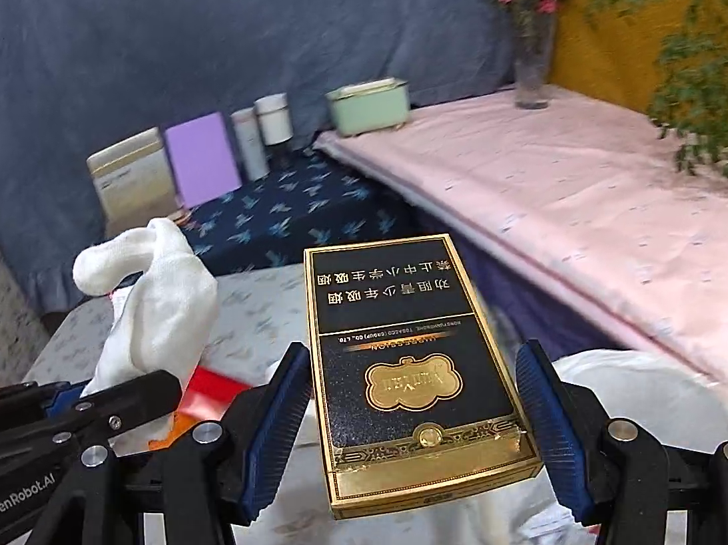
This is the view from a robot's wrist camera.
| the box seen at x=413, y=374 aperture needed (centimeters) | 5 |
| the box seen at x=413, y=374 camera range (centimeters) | 11 |
